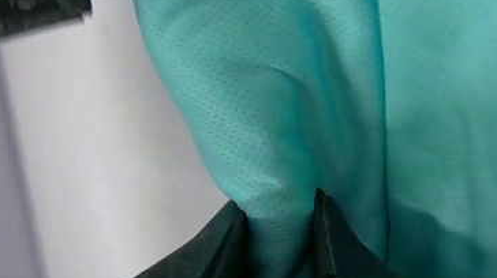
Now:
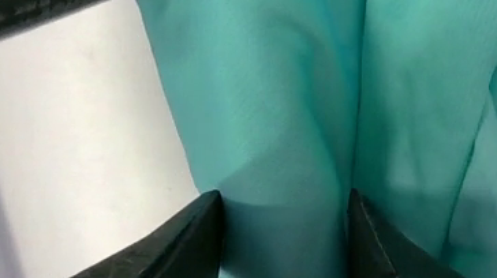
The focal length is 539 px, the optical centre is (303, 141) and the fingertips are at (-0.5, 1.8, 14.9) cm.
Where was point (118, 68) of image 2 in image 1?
[129, 51]
